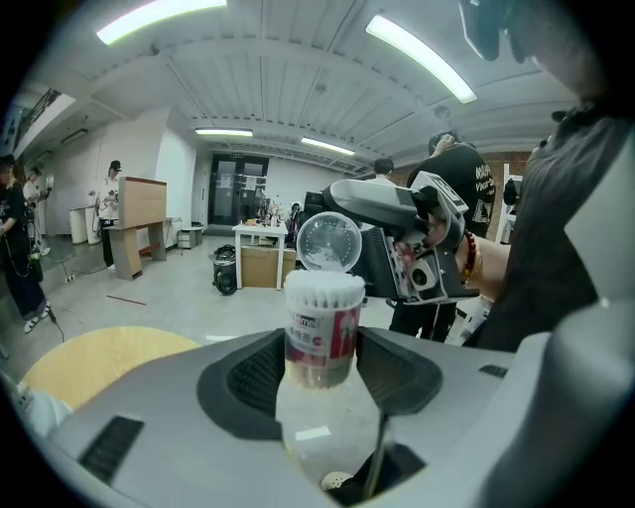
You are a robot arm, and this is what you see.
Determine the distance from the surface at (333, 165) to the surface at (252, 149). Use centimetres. Best guess: 244.7 centimetres.
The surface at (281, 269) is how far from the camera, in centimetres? Its depth is about 174.8 centimetres.
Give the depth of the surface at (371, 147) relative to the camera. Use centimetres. 297.6 centimetres.
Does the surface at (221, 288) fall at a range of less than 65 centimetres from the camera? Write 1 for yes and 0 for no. 0
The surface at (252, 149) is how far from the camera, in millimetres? 3485 millimetres, roughly.
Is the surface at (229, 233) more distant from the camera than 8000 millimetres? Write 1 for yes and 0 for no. 0
